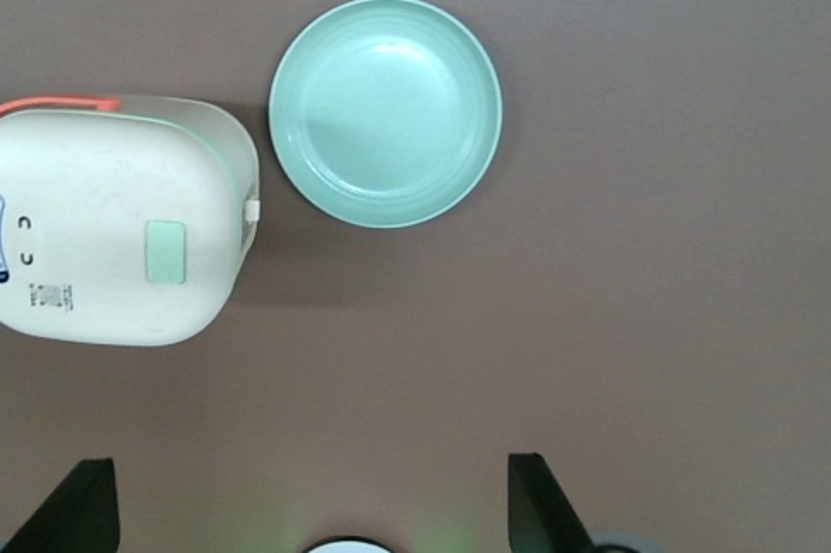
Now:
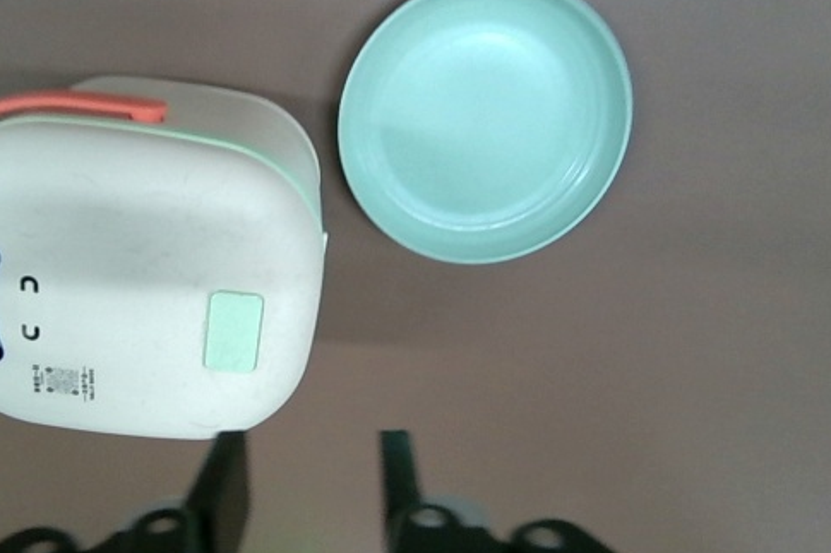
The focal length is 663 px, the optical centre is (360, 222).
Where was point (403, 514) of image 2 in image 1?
on the gripper
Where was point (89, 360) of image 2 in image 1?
[68, 278]
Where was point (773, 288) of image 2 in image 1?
[662, 242]
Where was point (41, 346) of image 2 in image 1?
[34, 269]
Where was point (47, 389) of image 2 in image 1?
[40, 303]
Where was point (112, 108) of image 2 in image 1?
[81, 102]
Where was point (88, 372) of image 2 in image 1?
[67, 288]
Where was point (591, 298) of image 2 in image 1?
[502, 259]
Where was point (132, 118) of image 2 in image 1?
[96, 108]
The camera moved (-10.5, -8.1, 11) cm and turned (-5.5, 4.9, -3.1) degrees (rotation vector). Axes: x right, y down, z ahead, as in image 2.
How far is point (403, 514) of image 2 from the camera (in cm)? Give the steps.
Same point in image 1: it moves with the camera, so can't triangulate
Depth ≈ 11.3 cm
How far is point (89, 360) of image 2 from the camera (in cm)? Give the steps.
Same point in image 1: (68, 278)
Lens distortion: small
With the camera's turn undone = (68, 278) rotated by (5.5, -4.9, 3.1) degrees = (-3, 197)
Parallax in y = 197 - 360 = -163 px
Pixels from centre = 197 - 222 = -25 px
Depth = (focal length * move down - pixels from centre * move ahead) / parallax = (663 * (-8.1) - (-25) * 11) / (-163) = (-5370.3 - (-275)) / (-163) = -5095.3 / (-163) = 31.3 cm
